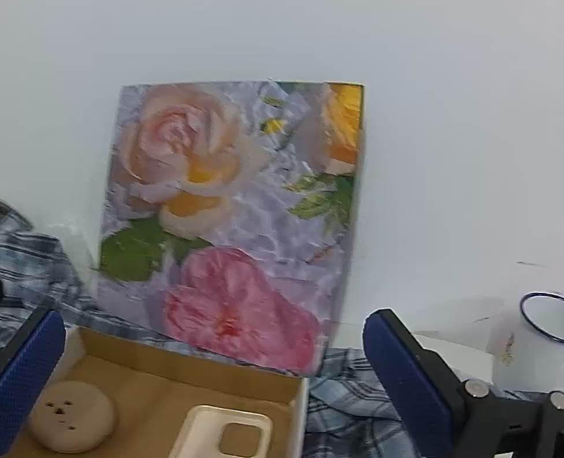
Prompt: The surface at (40, 425) — depth?
Response: 0.219 metres.

Prompt: Could you work out the distance between the surface at (450, 181) and the surface at (177, 245)?
Response: 0.322 metres.

Prompt: From this vantage point, how far off is the surface at (177, 245)?
Response: 0.382 metres.

Prompt: I want to know how far the surface at (424, 116) is from the camera.
Response: 0.363 metres.

Prompt: Tell me the distance between the camera and the surface at (221, 184).
Response: 0.365 metres.

Prompt: how far is it the surface at (221, 184) to the surface at (2, 264)
Response: 0.323 metres.

Prompt: Camera distance of the surface at (105, 255)?
Response: 0.410 metres.

Prompt: How far does the surface at (40, 425) sit from the surface at (105, 255)?
Response: 0.239 metres.

